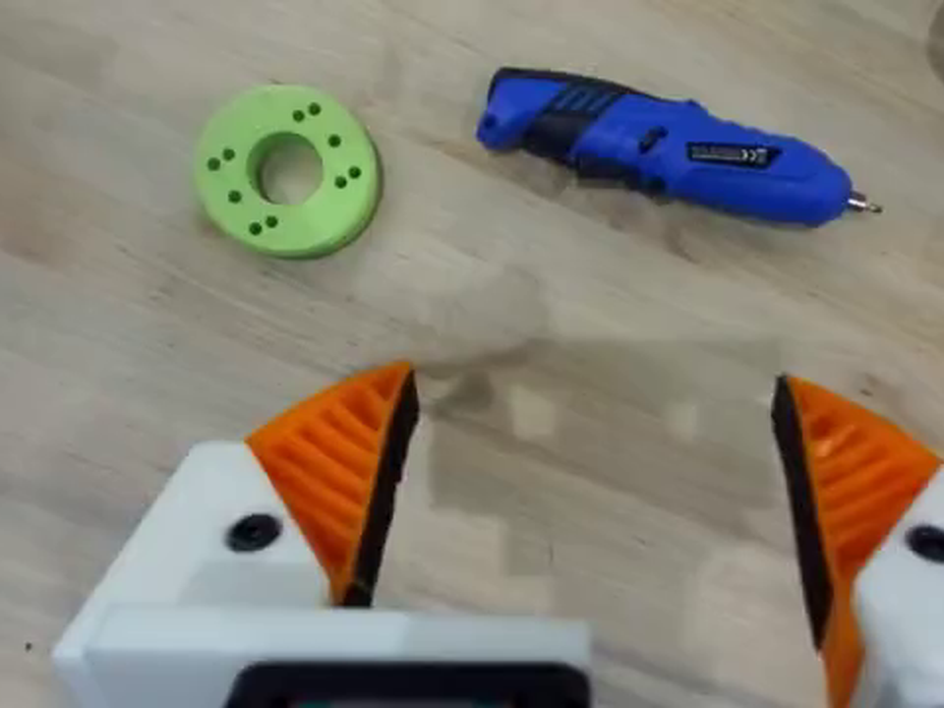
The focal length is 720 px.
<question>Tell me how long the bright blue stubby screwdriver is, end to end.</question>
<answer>Around 19.8 centimetres long.</answer>
